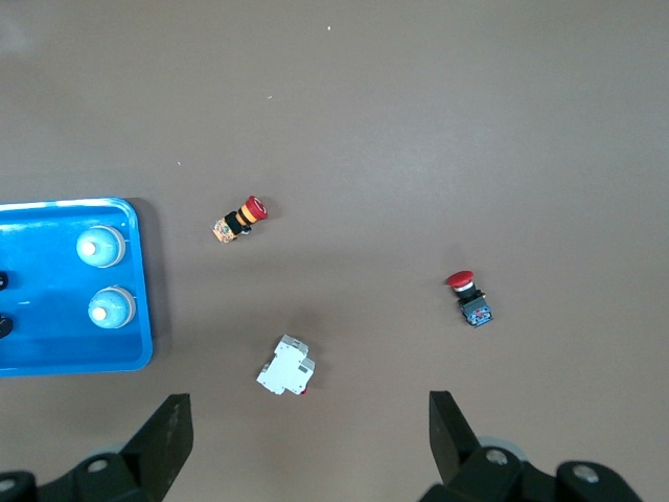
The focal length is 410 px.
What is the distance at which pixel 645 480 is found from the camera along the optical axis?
2.060 ft

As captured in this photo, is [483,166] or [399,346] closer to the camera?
[483,166]

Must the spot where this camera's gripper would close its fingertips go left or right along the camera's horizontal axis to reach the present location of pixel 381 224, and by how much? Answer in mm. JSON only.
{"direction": "right", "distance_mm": 76}

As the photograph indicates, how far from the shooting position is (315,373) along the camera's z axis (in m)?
0.632

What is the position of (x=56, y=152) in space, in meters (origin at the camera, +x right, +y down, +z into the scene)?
(-0.424, -0.152, 0.607)

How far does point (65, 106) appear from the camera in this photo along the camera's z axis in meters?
0.598

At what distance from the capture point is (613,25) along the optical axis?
55.1cm

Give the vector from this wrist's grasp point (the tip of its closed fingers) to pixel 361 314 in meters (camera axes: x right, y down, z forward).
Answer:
(0.048, 0.034, 0.453)

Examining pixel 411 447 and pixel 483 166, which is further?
pixel 411 447

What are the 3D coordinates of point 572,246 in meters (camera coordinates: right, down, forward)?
(0.345, -0.009, 0.590)

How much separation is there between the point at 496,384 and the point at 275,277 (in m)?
0.377

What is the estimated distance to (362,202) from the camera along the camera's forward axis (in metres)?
0.596

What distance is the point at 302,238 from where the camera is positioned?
606mm

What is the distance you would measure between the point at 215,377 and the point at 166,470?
54.6 centimetres

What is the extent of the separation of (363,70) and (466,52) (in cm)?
14.7

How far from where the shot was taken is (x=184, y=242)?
61.5 centimetres

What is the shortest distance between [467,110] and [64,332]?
0.707m

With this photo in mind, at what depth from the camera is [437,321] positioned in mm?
613

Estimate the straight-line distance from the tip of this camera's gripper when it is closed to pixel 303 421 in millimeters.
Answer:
524

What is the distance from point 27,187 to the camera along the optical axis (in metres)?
0.615

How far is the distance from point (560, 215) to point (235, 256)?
0.484 m

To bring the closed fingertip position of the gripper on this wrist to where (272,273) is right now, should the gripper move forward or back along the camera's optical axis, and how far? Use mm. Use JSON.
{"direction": "forward", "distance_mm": 451}

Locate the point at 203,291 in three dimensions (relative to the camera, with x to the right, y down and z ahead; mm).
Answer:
(-206, 60, 623)

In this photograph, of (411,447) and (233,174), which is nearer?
(233,174)

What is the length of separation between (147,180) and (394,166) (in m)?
0.369
